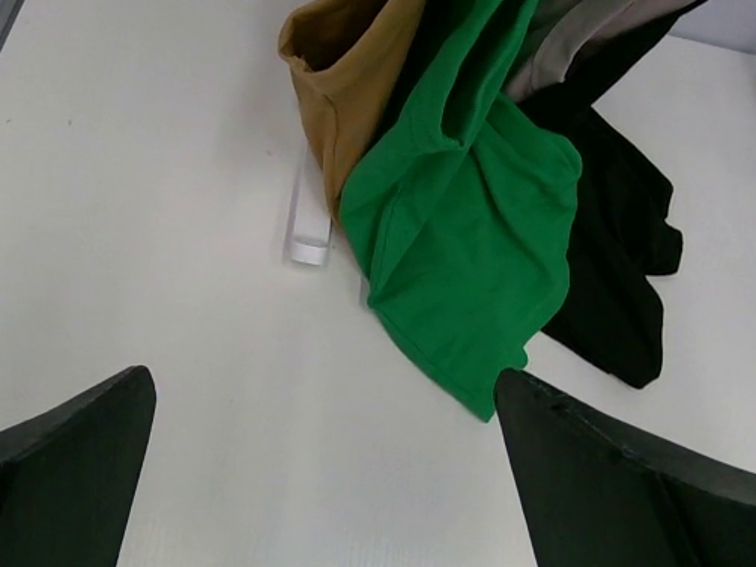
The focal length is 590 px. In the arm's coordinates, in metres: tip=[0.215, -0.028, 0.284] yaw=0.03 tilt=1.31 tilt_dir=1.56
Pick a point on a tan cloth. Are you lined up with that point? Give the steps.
Tan cloth: at (343, 42)
Going straight down, the gripper lands at: (265, 509)
Error right in the picture ≈ 0.022 m
Error up in the picture ≈ 0.250 m
Picture right, in the arm's axes = (cos(yaw), sin(yaw)) = (cos(0.03), sin(0.03)) = (1.000, 0.030)
Picture up, in the arm's axes = (-sin(yaw), cos(yaw)) = (-0.030, 1.000)
Move = error right * picture right + error up * picture up = 0.022 * (1.000, 0.030) + 0.250 * (-0.030, 1.000) = (0.014, 0.251) m
Goal = tip + move = (0.215, -0.028) + (0.014, 0.251) = (0.229, 0.223) m
Length of the move = sqrt(0.014^2 + 0.251^2) = 0.251 m
Lined up (within 0.02 m)? 0.251 >= 0.02, so no
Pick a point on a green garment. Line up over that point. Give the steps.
Green garment: at (460, 200)
Going straight down, the gripper lands at: (265, 509)
Error right in the picture ≈ 0.137 m
Error up in the picture ≈ 0.232 m
Picture right, in the arm's axes = (cos(yaw), sin(yaw)) = (cos(0.03), sin(0.03)) = (1.000, 0.030)
Picture up, in the arm's axes = (-sin(yaw), cos(yaw)) = (-0.030, 1.000)
Move = error right * picture right + error up * picture up = 0.137 * (1.000, 0.030) + 0.232 * (-0.030, 1.000) = (0.130, 0.236) m
Goal = tip + move = (0.215, -0.028) + (0.130, 0.236) = (0.345, 0.208) m
Length of the move = sqrt(0.130^2 + 0.236^2) = 0.269 m
Lined up already (within 0.02 m)? 0.269 >= 0.02, so no
